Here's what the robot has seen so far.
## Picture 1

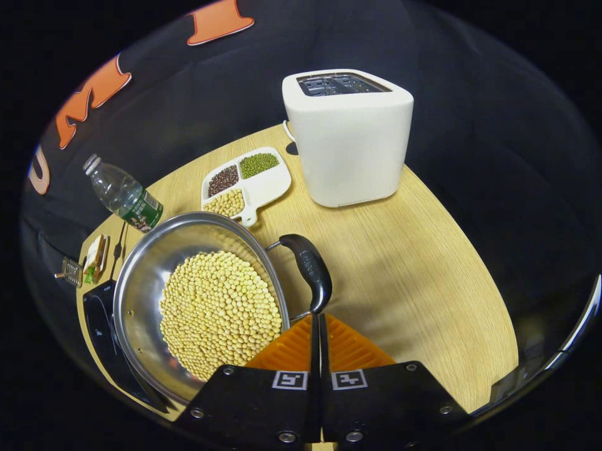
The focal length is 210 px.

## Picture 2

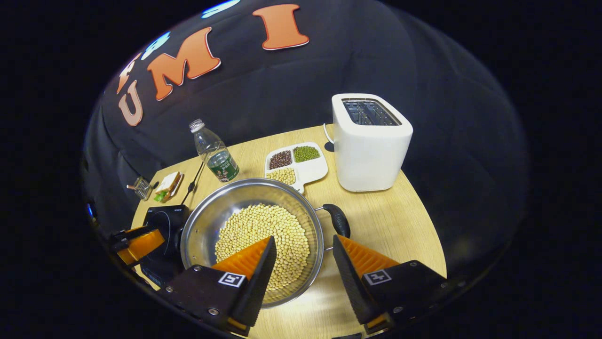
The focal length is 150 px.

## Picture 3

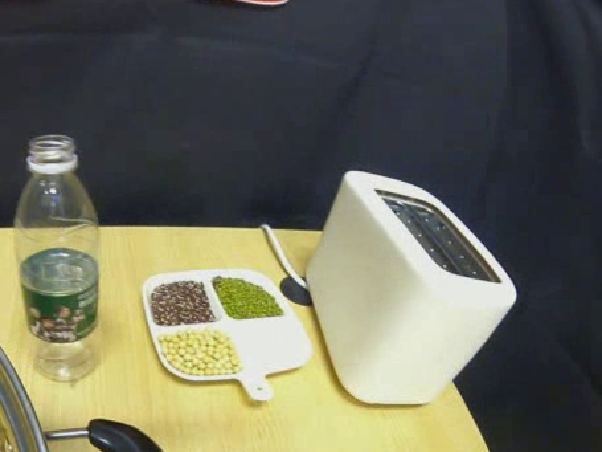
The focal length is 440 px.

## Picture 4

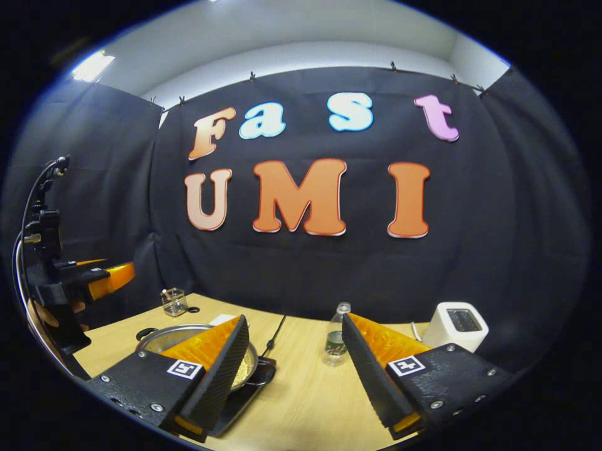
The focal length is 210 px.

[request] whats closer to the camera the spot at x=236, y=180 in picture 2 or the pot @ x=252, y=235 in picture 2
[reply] The pot @ x=252, y=235 in picture 2 is closer to the camera.
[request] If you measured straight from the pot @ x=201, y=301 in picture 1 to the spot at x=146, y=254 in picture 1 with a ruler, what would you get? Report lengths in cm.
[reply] Approximately 12.0 cm.
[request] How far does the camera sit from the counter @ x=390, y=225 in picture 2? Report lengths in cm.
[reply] Looks like 22.9 cm.
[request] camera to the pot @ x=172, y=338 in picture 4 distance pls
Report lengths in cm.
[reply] Close to 30.2 cm.
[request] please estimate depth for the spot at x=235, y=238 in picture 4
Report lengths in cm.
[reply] 75.8 cm, roughly.
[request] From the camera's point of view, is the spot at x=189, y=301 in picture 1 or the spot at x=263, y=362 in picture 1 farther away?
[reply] Looks like the spot at x=189, y=301 in picture 1.
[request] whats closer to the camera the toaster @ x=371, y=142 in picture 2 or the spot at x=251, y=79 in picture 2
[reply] The toaster @ x=371, y=142 in picture 2 is nearer the lens.
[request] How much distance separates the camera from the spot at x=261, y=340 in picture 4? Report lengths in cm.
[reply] The depth is 51.6 cm.
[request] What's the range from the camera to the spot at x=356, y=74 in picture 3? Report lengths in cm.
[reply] I'd estimate 65.8 cm.
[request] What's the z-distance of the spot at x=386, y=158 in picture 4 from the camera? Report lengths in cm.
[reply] The spot at x=386, y=158 in picture 4 sits about 64.5 cm away.
